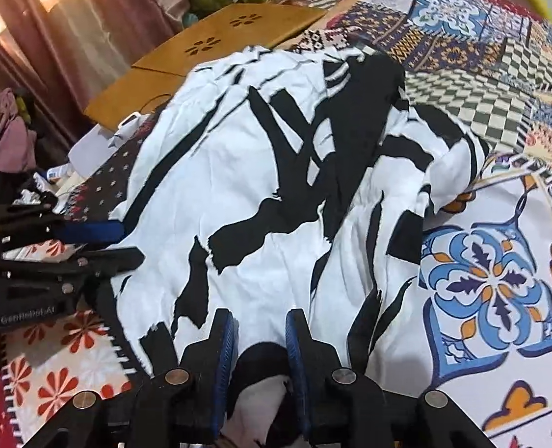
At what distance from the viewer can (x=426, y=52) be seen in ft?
1.185

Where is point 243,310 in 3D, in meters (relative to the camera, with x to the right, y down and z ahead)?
(-0.014, 0.036, 0.124)

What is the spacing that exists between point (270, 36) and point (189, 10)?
122.4 cm

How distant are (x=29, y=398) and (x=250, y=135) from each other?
0.730 feet

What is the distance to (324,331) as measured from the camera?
0.104 m

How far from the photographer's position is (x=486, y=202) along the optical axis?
152 millimetres

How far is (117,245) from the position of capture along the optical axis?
0.212 m

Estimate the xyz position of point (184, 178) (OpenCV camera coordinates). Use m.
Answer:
(-0.062, -0.031, 0.198)

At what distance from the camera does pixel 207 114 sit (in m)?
0.225

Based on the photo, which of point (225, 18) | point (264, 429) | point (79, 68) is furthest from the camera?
point (79, 68)

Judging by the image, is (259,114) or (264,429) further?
(259,114)

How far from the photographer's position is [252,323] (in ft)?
0.390

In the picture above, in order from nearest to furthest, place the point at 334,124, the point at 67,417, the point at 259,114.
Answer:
1. the point at 67,417
2. the point at 334,124
3. the point at 259,114

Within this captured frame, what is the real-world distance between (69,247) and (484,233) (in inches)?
12.08

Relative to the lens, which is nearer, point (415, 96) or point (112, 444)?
point (112, 444)

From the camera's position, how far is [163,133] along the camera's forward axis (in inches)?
9.20

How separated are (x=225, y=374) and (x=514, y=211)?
7.03 inches

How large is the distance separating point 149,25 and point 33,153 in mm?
865

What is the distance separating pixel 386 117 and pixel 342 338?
0.379 ft

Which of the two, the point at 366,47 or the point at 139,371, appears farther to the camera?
the point at 366,47

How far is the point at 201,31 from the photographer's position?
23.85 inches

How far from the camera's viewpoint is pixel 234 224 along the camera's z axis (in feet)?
0.509

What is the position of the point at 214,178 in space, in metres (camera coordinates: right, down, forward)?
(-0.038, -0.028, 0.184)
